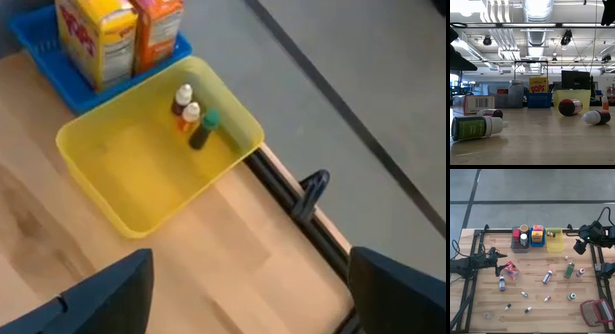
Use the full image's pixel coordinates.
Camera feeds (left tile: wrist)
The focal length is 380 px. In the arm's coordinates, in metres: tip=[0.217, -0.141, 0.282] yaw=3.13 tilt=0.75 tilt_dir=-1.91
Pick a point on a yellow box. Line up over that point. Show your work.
Yellow box: pixel (98, 33)
Going straight down, the gripper lands at: (149, 319)
Offset right in the picture: about -0.072 m
Offset up in the picture: about 0.233 m
Picture right, in the arm's axes = (cos(yaw), sin(yaw)) = (cos(3.13), sin(3.13)) = (-1.000, 0.012)
Picture up, in the arm's axes = (-sin(yaw), cos(yaw)) = (-0.012, -1.000)
Move = offset right * picture right + offset up * picture up = -0.072 * (-1.000, 0.012) + 0.233 * (-0.012, -1.000) = (0.069, -0.234) m
New position = tip + move = (0.217, -0.141) + (0.069, -0.234) = (0.286, -0.375) m
Distance to move = sqrt(0.069^2 + (-0.234)^2) = 0.244 m
Lined up to begin with (within 0.02 m)? 0.244 >= 0.02, so no
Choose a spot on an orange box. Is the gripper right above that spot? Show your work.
Orange box: pixel (156, 23)
Going straight down, the gripper lands at: (149, 319)
Offset right in the picture: about -0.023 m
Offset up in the picture: about 0.258 m
Picture right, in the arm's axes = (cos(yaw), sin(yaw)) = (cos(3.13), sin(3.13)) = (-1.000, 0.012)
Picture up, in the arm's axes = (-sin(yaw), cos(yaw)) = (-0.012, -1.000)
Move = offset right * picture right + offset up * picture up = -0.023 * (-1.000, 0.012) + 0.258 * (-0.012, -1.000) = (0.020, -0.258) m
New position = tip + move = (0.217, -0.141) + (0.020, -0.258) = (0.237, -0.399) m
Distance to move = sqrt(0.020^2 + (-0.258)^2) = 0.259 m
Lined up (within 0.02 m)? 0.259 >= 0.02, so no
